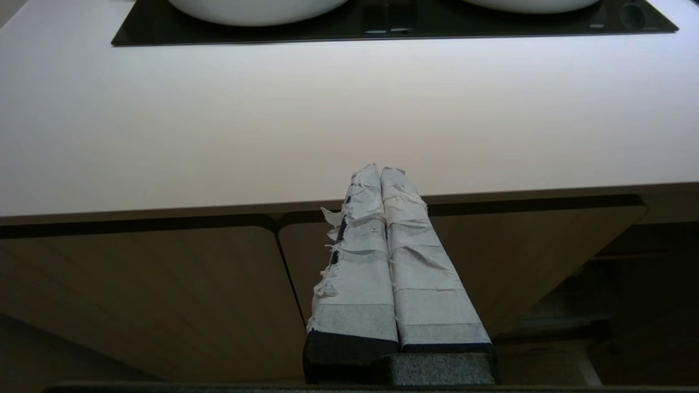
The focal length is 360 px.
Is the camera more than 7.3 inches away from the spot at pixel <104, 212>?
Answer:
yes
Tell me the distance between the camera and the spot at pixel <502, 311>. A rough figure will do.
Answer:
The spot at pixel <502, 311> has a depth from the camera of 25 inches.
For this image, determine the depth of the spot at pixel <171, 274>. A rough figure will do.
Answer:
The spot at pixel <171, 274> lies at roughly 17 inches from the camera.
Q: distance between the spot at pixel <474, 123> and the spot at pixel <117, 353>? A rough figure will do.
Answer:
The spot at pixel <117, 353> lies at a distance from the spot at pixel <474, 123> of about 32 inches.
